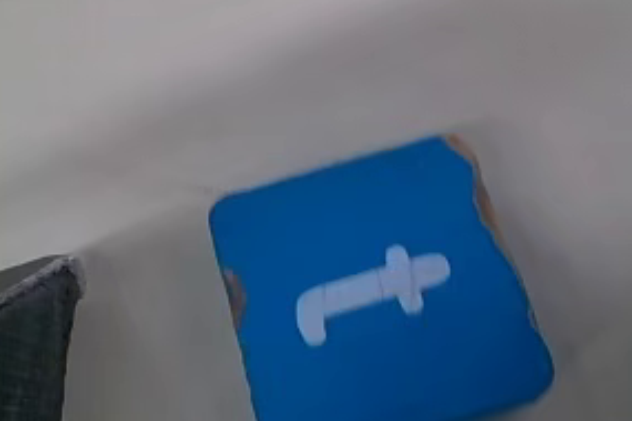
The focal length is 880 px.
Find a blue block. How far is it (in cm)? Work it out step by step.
Location: (382, 315)
Edge pixels: (240, 339), (509, 263)
Size in pixels = sqrt((509 - 240)**2 + (339 - 263)**2) = 280 px
Real size ~ 3.0 cm
Distance = focal length * real size / size in pixels = 880 * 3.0 / 280 = 9.4 cm
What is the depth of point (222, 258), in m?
0.10
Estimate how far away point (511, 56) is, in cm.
11.5
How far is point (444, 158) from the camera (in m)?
0.10
